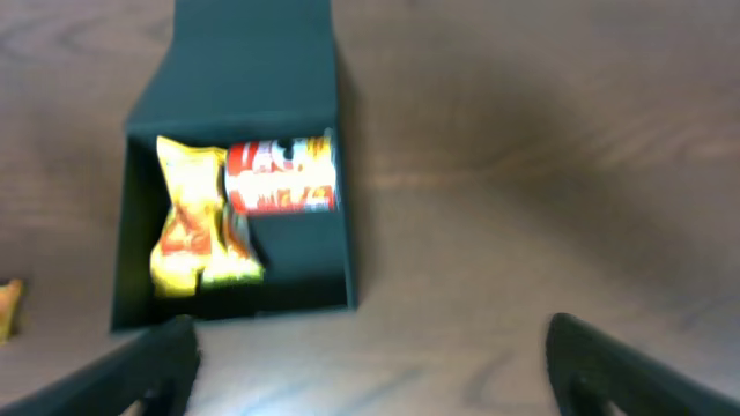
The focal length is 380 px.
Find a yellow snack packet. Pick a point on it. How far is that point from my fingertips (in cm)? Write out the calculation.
Where the fingertips would meet: at (365, 344), depth ≈ 9.5 cm
Yellow snack packet: at (193, 254), depth ≈ 33.3 cm
Ahead = object depth − fingertip depth = 33.3 − 9.5 = 23.8 cm
Right of the fingertips ≈ -15.4 cm
Down from the fingertips ≈ 0.8 cm
Straight-line distance = √(ahead² + right² + down²) = √(23.8² + (-15.4)² + 0.8²) = 28.4 cm
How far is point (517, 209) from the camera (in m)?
0.404
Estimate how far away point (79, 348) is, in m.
0.364
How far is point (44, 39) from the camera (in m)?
0.466
